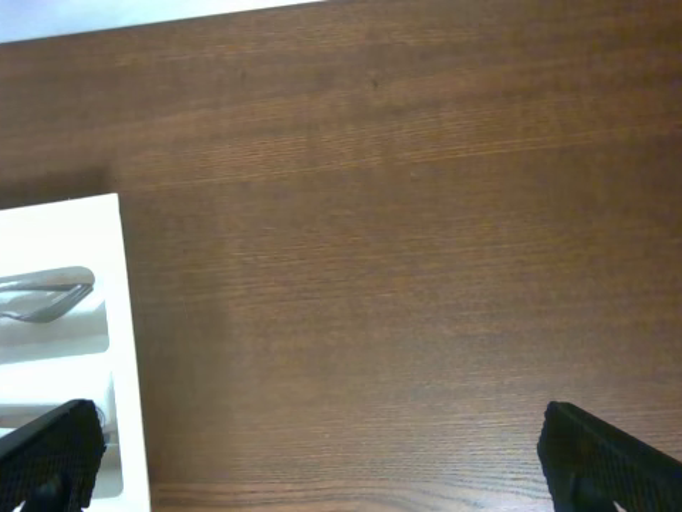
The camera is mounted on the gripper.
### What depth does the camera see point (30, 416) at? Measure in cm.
Roughly 36.3 cm.

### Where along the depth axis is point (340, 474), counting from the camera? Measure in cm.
Roughly 36.1 cm.

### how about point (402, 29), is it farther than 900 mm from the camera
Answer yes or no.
No.

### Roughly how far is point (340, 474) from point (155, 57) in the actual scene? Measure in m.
I get 0.382 m.

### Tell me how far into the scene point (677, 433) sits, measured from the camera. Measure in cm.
It's about 36.1 cm away.

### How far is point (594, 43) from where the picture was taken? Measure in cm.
Close to 38.9 cm.

